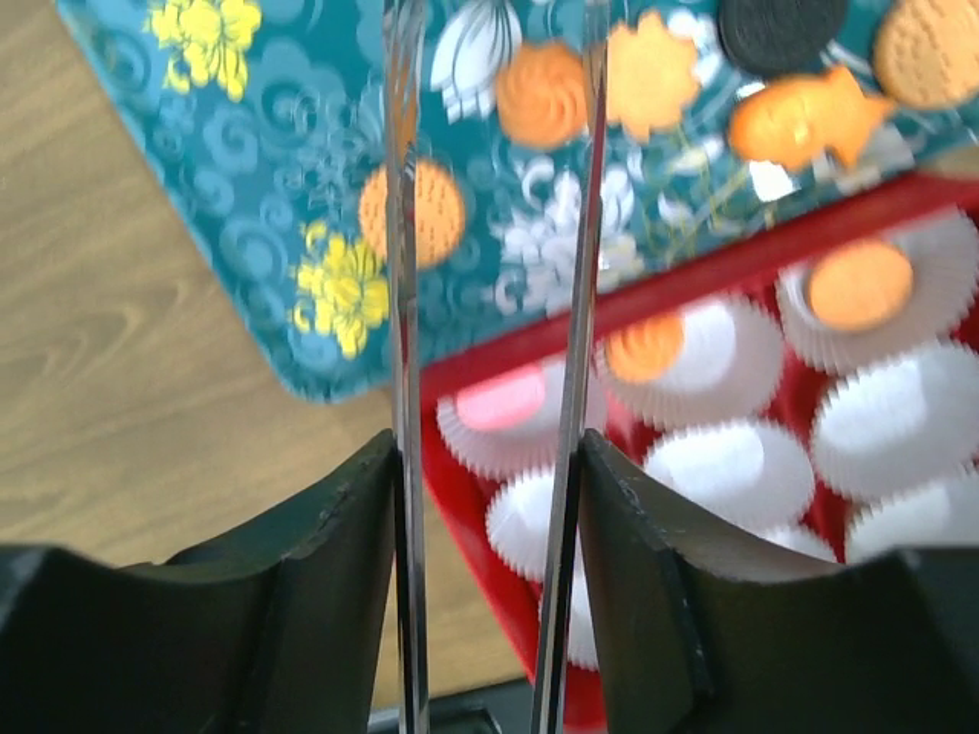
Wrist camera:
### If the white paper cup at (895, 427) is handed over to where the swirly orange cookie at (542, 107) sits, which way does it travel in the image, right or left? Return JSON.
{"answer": "left"}

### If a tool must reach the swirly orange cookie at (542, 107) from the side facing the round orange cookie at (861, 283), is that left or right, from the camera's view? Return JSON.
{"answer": "right"}

